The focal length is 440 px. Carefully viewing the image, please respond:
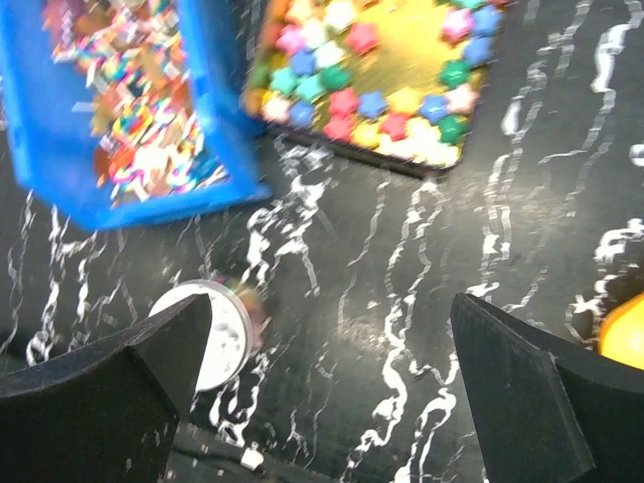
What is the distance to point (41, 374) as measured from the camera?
0.081 metres

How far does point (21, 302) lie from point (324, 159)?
34.2cm

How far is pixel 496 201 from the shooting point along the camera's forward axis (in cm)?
34.9

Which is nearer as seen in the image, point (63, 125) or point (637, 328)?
point (637, 328)

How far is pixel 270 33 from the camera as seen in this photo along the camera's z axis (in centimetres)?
35.7

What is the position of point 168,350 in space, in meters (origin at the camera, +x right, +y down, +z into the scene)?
(-0.040, 0.028, 0.114)

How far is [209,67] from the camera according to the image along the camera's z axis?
0.289m

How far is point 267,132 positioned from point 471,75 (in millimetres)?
176

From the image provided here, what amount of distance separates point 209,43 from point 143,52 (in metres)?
0.090

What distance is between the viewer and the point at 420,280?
36.4cm

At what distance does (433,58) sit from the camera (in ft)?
1.158

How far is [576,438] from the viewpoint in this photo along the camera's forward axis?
0.235 feet

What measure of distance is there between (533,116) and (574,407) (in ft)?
1.061

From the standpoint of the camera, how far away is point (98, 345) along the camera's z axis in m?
0.099

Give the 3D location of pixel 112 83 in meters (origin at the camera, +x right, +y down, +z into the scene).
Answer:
(-0.177, -0.134, 0.373)

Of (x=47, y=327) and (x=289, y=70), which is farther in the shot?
(x=47, y=327)

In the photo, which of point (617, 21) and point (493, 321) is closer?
point (493, 321)

